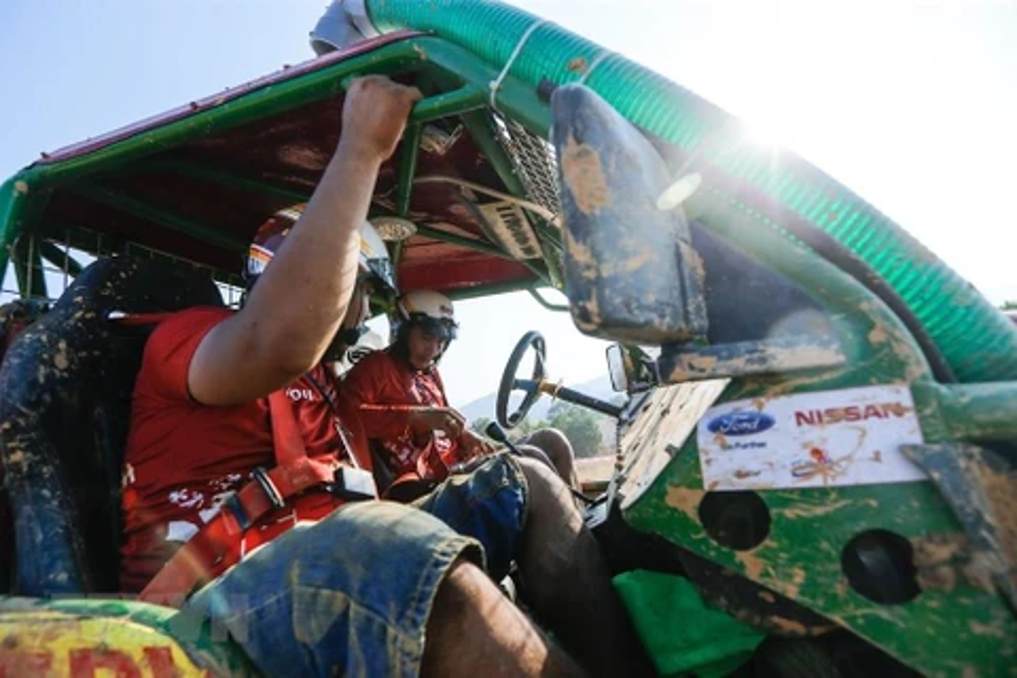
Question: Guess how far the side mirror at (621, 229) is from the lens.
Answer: Approximately 76.2 centimetres.

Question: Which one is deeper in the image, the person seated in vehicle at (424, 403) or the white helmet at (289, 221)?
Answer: The person seated in vehicle, it's more distant.

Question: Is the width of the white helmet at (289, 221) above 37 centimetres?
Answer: Nope.

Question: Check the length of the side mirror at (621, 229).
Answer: Probably 27.3 centimetres.

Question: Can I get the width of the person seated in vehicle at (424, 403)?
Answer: It measures about 49.3 centimetres.

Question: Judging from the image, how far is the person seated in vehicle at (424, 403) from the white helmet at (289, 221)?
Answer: Approximately 129.0 centimetres.

